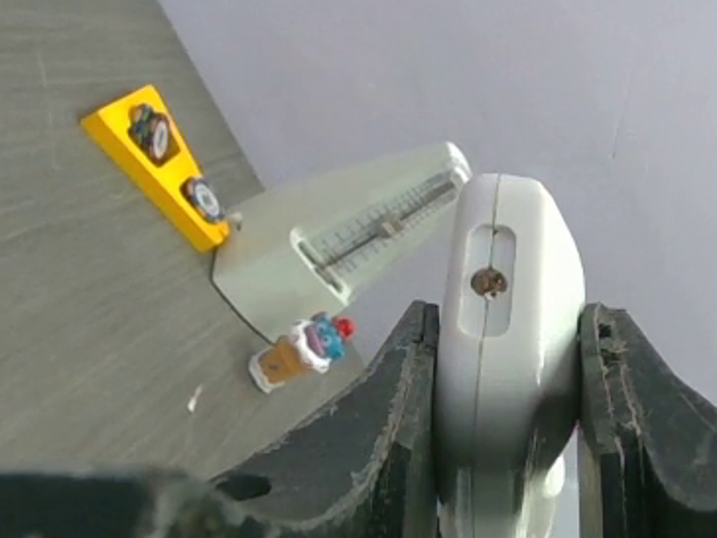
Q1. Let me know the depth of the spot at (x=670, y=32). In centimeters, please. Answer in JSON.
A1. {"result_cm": 76.0}

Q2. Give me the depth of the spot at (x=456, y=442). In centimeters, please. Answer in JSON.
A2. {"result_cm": 11.8}

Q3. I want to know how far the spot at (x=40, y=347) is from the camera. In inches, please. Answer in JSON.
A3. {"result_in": 19.1}

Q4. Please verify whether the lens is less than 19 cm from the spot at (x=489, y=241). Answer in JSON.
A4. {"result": true}

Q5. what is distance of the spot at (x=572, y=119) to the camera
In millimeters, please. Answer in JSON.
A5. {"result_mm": 800}

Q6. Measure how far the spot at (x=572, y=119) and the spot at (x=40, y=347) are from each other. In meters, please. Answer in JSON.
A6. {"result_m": 0.518}

